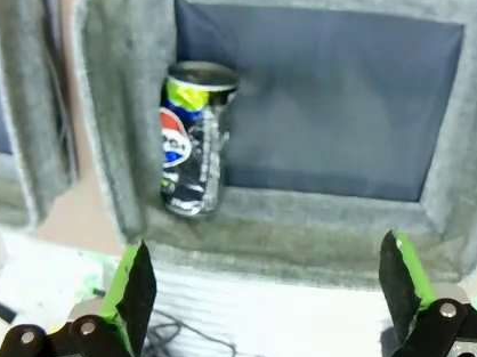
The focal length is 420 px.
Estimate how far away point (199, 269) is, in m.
0.311
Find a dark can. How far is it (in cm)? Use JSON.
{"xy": [200, 89], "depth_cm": 26.3}
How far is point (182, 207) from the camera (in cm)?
32.0
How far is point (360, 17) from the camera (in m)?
0.273
